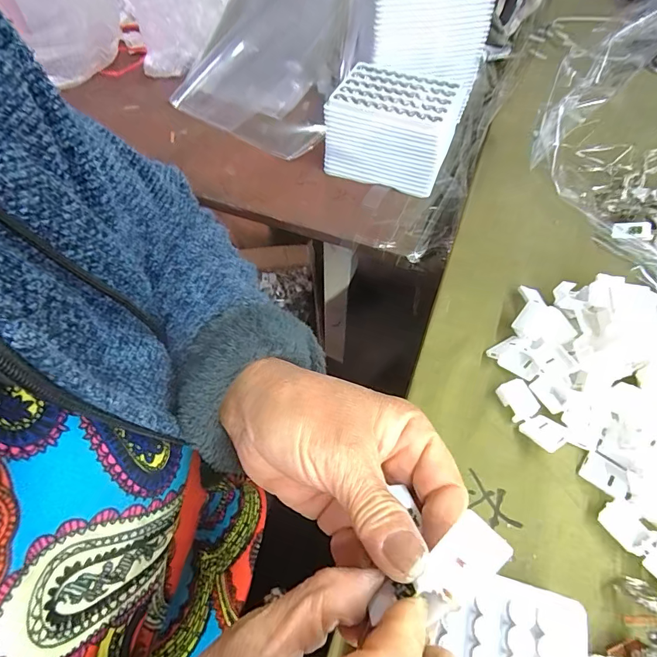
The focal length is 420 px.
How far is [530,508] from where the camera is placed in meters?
0.264

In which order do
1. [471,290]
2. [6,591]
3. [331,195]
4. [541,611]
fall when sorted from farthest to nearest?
[331,195]
[471,290]
[541,611]
[6,591]

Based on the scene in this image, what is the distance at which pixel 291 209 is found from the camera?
1.531 feet

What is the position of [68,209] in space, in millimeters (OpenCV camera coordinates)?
(-117, -54, 188)

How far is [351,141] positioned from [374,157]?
31 millimetres

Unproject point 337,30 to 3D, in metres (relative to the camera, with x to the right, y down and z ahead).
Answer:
(0.013, -0.429, 0.589)

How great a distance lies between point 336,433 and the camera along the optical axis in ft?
0.597

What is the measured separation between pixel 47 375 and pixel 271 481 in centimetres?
11.1

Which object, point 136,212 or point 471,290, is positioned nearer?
point 136,212

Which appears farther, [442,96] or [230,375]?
[442,96]

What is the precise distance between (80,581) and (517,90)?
610 mm

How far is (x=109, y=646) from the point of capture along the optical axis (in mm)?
217

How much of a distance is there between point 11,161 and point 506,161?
0.426 m

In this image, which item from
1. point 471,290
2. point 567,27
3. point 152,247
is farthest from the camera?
point 567,27

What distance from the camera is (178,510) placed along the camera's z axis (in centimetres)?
25.8

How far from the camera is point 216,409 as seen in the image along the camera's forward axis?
0.216 m

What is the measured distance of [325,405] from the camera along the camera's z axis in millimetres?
192

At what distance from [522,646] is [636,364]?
0.185 m

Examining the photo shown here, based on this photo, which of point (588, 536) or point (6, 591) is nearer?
point (6, 591)

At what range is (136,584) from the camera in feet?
0.756

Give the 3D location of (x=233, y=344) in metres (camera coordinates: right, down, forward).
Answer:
(-0.047, 0.008, 0.209)

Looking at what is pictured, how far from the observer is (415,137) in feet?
1.353

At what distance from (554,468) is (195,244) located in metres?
0.289
